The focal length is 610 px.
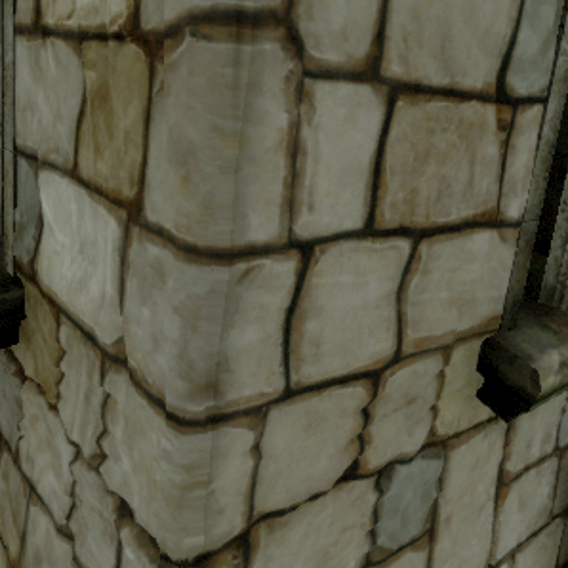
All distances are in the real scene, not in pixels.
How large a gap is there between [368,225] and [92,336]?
1.77 feet

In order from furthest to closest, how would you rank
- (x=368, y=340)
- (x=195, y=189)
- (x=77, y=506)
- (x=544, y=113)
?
(x=77, y=506) > (x=544, y=113) > (x=368, y=340) > (x=195, y=189)

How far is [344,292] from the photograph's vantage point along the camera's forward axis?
1.04 m

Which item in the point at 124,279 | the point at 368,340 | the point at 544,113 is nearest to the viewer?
the point at 124,279

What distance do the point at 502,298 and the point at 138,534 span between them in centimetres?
88

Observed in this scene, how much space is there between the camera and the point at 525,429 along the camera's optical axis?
5.64 feet

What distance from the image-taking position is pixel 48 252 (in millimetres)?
1300

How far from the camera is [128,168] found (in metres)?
0.97

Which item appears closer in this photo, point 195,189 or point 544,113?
point 195,189

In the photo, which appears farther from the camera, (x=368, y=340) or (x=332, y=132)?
(x=368, y=340)

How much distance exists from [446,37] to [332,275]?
45 cm

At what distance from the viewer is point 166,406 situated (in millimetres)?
955

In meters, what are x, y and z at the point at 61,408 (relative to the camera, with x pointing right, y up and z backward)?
(-0.44, -0.24, -1.33)

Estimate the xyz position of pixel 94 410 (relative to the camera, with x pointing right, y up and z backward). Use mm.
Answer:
(-341, -225, -1216)

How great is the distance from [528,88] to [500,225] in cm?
30

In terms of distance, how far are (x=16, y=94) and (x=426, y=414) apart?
3.69ft

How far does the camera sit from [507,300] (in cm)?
139

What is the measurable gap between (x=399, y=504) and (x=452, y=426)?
0.69 ft

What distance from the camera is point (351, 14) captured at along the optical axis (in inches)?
32.8

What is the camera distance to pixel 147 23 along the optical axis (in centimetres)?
87

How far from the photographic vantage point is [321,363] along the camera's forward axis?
105 centimetres

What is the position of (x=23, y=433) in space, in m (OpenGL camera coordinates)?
(-0.61, -0.34, -1.60)

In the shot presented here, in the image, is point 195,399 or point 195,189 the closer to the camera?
point 195,189
